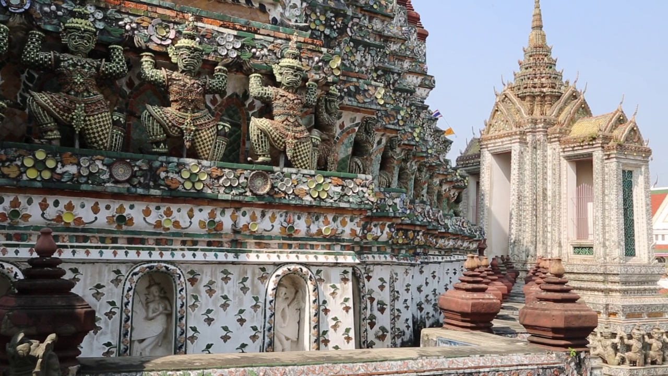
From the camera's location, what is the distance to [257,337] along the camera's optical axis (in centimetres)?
993

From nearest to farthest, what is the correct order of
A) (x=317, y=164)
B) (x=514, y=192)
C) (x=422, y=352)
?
1. (x=422, y=352)
2. (x=317, y=164)
3. (x=514, y=192)

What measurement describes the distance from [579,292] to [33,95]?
811 inches

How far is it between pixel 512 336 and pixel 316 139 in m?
4.64

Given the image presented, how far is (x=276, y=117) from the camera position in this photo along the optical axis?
1080 cm

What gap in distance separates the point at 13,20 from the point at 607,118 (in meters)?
22.4

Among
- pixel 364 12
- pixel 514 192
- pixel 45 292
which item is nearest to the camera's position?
pixel 45 292

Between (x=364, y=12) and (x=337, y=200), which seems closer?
(x=337, y=200)

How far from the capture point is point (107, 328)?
8.93 m

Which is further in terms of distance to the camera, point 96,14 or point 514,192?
point 514,192

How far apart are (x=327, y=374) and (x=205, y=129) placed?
4646mm

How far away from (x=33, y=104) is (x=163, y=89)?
190cm

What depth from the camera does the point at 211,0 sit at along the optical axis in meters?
11.4

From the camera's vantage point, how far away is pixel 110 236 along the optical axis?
910cm

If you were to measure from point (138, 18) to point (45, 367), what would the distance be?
240 inches

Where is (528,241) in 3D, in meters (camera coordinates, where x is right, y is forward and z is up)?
(8.01, 28.06, -2.20)

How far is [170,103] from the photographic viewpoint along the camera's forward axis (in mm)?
10172

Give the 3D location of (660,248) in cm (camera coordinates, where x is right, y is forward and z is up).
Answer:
(2031, 4238, -378)

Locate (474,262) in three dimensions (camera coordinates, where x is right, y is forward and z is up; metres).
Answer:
(2.17, 10.52, -1.16)

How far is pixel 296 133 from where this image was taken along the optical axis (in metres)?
10.8

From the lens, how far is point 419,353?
759 centimetres

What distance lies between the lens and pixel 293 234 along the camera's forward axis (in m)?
10.5

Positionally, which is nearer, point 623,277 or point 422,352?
point 422,352
